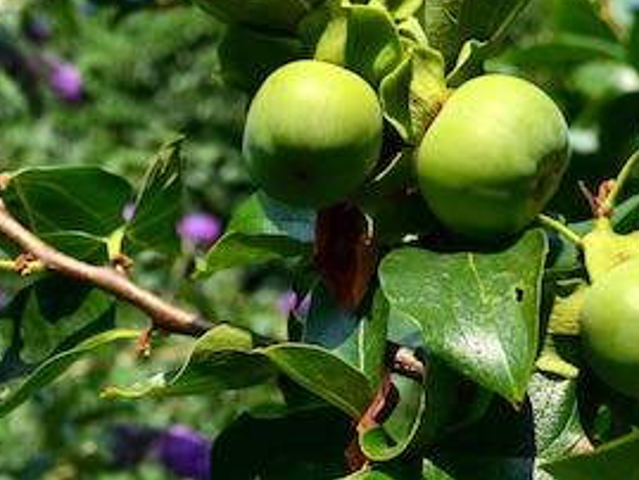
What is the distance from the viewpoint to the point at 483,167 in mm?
511

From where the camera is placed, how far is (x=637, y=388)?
0.51 m

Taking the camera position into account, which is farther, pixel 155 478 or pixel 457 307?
pixel 155 478

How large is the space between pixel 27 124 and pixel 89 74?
3.50 feet

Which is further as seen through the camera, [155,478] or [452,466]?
[155,478]

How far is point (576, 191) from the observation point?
796 mm

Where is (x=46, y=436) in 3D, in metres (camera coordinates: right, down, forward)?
(-0.43, 0.31, 2.34)

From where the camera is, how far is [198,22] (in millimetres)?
5529

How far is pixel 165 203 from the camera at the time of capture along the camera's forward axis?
2.35ft

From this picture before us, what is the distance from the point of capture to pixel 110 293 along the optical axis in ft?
2.20

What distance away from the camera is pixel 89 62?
4.51 metres

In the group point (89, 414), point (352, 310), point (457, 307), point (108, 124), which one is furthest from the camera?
point (108, 124)

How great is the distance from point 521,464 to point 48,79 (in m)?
2.03

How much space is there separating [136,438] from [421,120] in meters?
1.82

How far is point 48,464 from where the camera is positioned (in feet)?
6.35

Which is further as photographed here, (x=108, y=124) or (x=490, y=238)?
(x=108, y=124)

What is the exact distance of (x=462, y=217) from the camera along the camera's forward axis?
0.53 meters

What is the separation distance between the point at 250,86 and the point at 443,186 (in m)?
0.11

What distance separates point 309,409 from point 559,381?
0.39 ft

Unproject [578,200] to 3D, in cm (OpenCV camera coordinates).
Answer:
(13, -2, 78)

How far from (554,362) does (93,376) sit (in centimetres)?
185

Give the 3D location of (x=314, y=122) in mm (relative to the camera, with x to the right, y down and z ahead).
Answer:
(-2, -40, 508)

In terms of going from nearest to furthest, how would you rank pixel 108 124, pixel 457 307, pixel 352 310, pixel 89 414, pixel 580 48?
pixel 457 307 → pixel 352 310 → pixel 580 48 → pixel 89 414 → pixel 108 124
